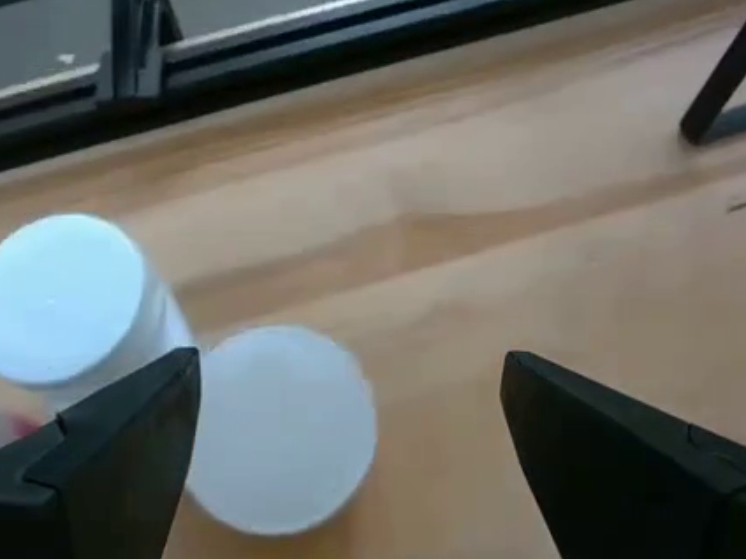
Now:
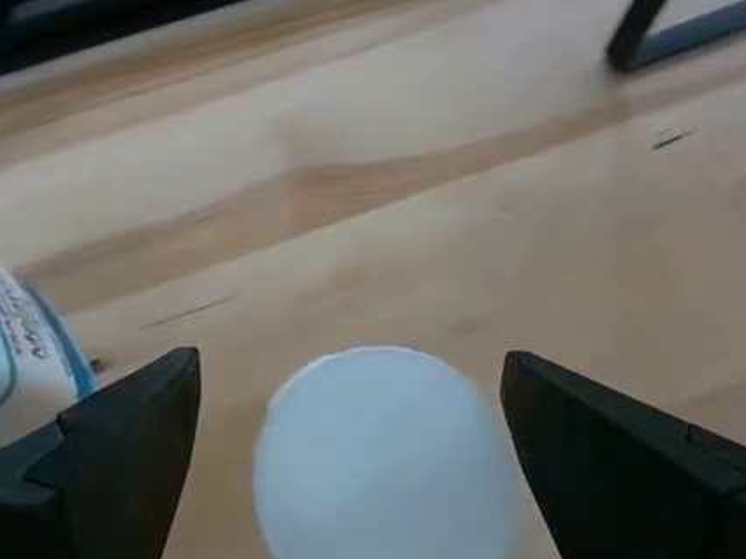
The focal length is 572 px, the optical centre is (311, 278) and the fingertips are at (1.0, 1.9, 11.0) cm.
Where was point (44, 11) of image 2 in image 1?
[199, 78]
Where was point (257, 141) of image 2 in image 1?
[371, 191]
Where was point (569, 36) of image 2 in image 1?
[648, 110]
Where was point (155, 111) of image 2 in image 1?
[285, 162]
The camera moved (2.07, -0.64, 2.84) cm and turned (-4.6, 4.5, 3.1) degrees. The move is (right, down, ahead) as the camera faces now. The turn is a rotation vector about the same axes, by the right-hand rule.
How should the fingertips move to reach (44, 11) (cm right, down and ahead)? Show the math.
Match in image 1: (199, 78)
Lens distortion: small
With the camera's turn undone = (199, 78) rotated by (4.6, -4.5, -3.1) degrees = (134, 28)
Disparity in x = 134 - 44 = 90 px
Pixels from centre = 134 - 311 = -177 px
Depth = (focal length × move right - pixels from centre × move ahead) / disparity = (572 × 2.07 - (-177) × 2.84) / 90 = (1184.04 - (-502.68)) / 90 = 1686.72 / 90 = 18.7 cm
Right of the camera ≈ -8.8 cm
Down from the camera ≈ -8.9 cm
Offset = (right, down, depth) - fingertips = (-8.8, -8.9, 18.7) - (1.0, 1.9, 11.0) = (-9.8, -10.8, 7.7) cm
Would closing now pinch that exact spot? no
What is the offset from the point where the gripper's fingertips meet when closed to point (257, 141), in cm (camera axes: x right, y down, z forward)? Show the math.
Match in image 1: (371, 191)
Lens distortion: small
With the camera's turn undone = (371, 191) rotated by (4.6, -4.5, -3.1) degrees = (320, 142)
Disparity in x = 320 - 257 = 63 px
Pixels from centre = 320 - 311 = 9 px
Depth = (focal length × move right - pixels from centre × move ahead) / disparity = (572 × 2.07 - 9 × 2.84) / 63 = (1184.04 - 25.56) / 63 = 1158.48 / 63 = 18.4 cm
Right of the camera = (x - centre x) × depth / focal length = (257 - 311) × 18.4 / 572 = -1.7 cm
Down from the camera = (y - centre y) × depth / focal length = (141 - 278) × 18.4 / 572 = -4.4 cm
Offset = (right, down, depth) - fingertips = (-1.7, -4.4, 18.4) - (1.0, 1.9, 11.0) = (-2.7, -6.3, 7.4) cm
Would closing now pinch that exact spot? no
